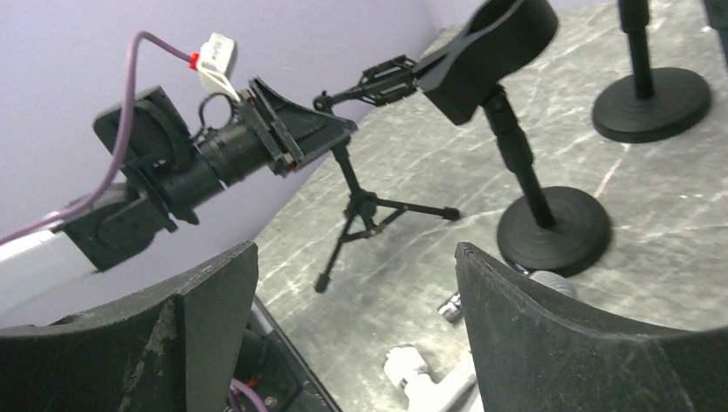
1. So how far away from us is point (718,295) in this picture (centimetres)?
It's roughly 28.5 centimetres from the lens.
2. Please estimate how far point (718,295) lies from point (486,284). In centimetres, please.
roughly 29.8 centimetres
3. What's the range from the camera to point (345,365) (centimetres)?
Around 43.6 centimetres.
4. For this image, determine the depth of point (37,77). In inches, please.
Its depth is about 21.2 inches.
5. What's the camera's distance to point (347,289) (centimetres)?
I'd estimate 51.2 centimetres.
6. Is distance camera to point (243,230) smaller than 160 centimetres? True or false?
True
